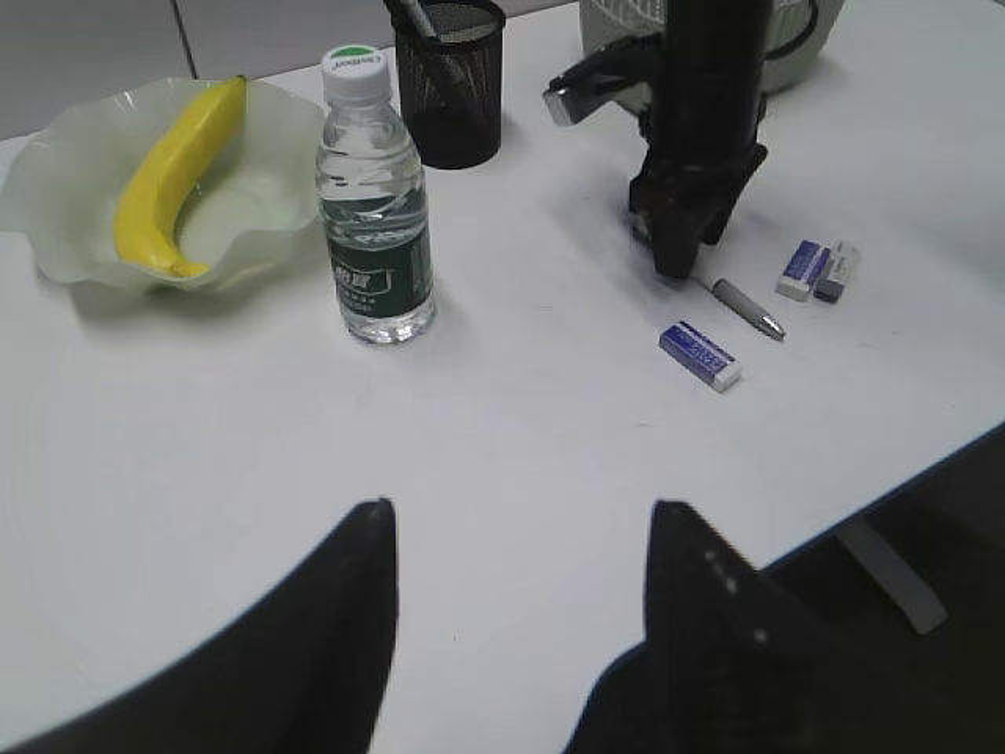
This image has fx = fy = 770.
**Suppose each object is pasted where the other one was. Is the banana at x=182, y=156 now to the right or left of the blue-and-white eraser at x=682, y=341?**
right

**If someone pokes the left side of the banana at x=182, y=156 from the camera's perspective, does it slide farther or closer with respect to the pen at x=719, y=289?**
closer

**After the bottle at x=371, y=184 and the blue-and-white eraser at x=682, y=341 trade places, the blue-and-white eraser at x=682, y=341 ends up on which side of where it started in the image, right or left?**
left

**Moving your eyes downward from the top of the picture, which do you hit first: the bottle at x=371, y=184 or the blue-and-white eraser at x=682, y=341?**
the bottle

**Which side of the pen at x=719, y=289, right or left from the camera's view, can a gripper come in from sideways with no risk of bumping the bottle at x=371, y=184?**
right

